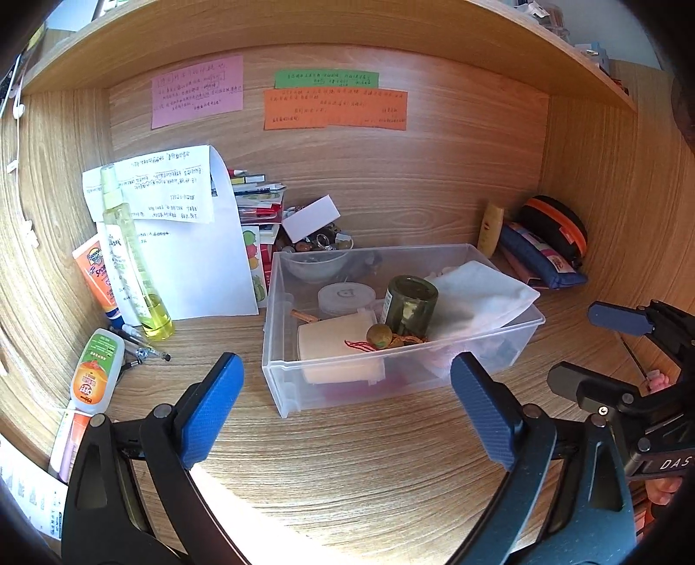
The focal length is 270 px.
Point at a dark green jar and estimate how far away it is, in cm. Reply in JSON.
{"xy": [411, 297], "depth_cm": 19.3}
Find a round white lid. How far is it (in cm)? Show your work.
Location: (339, 299)
Opposite edges: (318, 300), (375, 296)
Size in pixels = sqrt((375 - 318)^2 + (300 - 296)^2) = 57 px
Physical size ≈ 6.4 cm
Depth = focal length * physical size / size in pixels = 270 * 6.4 / 57 = 30.3 cm
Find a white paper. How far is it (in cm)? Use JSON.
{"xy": [165, 185], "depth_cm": 19.0}
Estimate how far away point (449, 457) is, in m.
0.17
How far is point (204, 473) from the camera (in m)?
0.15
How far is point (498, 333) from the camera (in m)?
0.20
